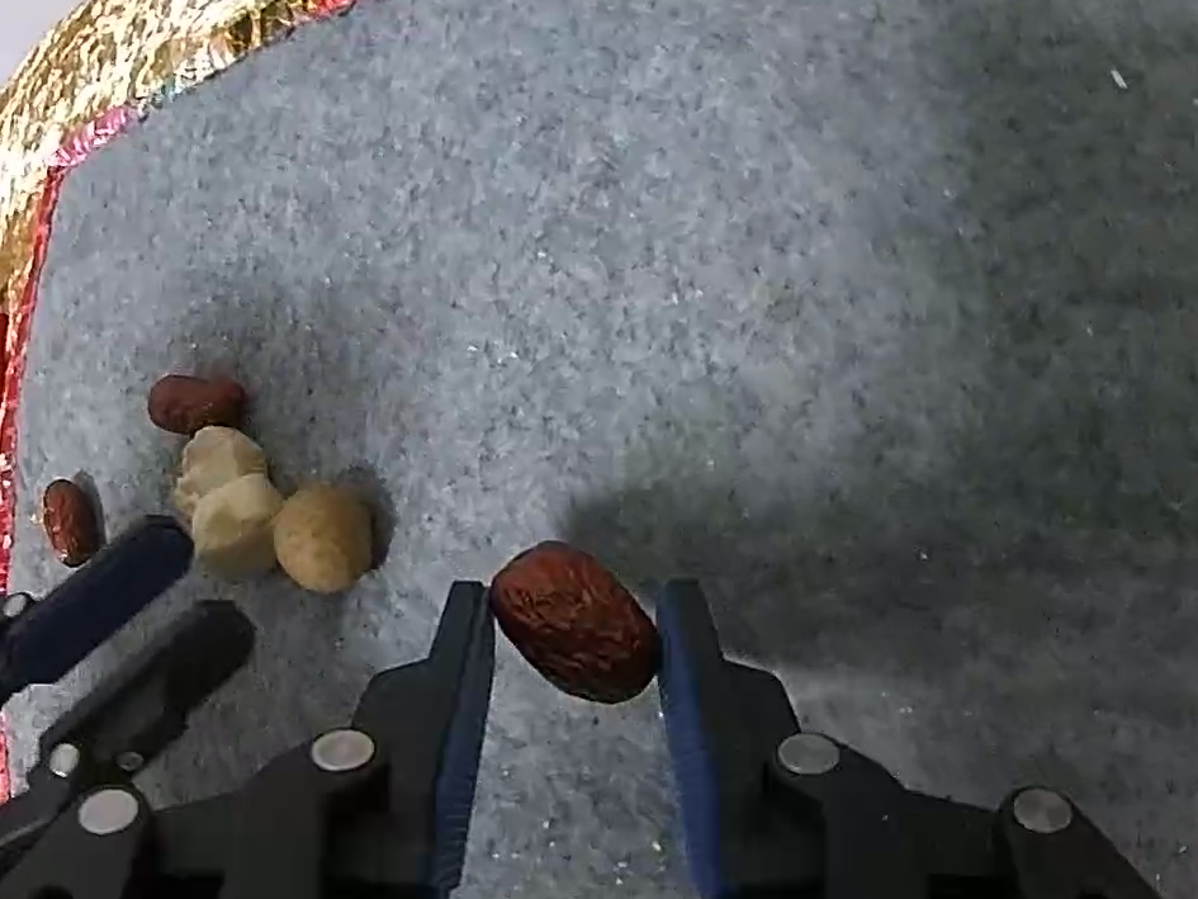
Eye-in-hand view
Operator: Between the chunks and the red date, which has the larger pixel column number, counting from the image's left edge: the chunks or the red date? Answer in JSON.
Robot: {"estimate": "the red date"}
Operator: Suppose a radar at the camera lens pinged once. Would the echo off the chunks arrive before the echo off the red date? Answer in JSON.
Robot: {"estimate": "no"}
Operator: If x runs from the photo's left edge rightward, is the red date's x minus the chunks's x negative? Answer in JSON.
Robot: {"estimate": "no"}
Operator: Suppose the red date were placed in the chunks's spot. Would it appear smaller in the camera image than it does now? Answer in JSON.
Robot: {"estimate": "yes"}
